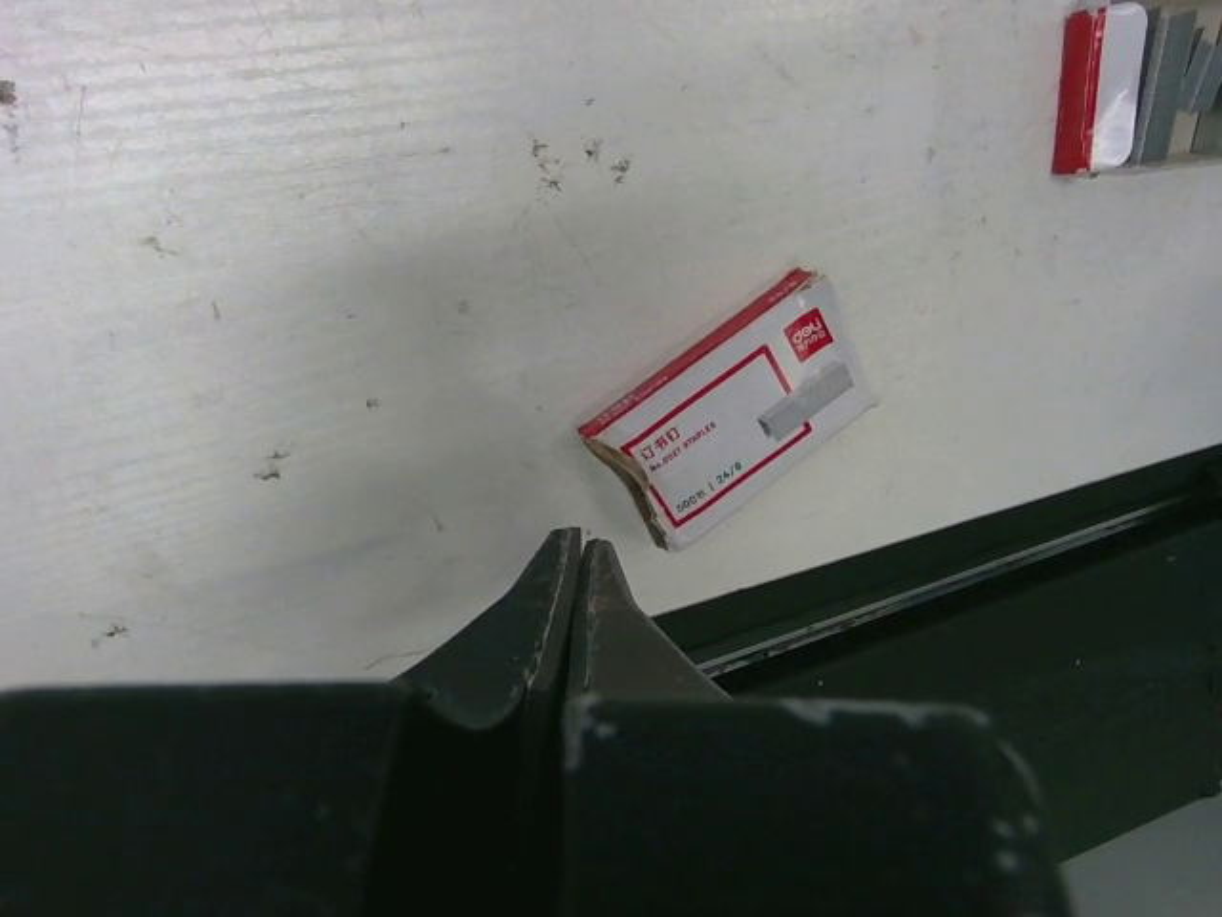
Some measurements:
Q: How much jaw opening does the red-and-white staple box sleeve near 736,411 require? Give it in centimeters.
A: about 4.0 cm
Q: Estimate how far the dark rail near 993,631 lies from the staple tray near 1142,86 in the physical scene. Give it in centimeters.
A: about 16.2 cm
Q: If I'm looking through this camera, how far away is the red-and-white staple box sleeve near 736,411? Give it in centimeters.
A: about 17.9 cm
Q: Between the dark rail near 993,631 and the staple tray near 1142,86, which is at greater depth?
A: the dark rail
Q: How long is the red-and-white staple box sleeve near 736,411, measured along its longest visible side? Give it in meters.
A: about 0.063 m
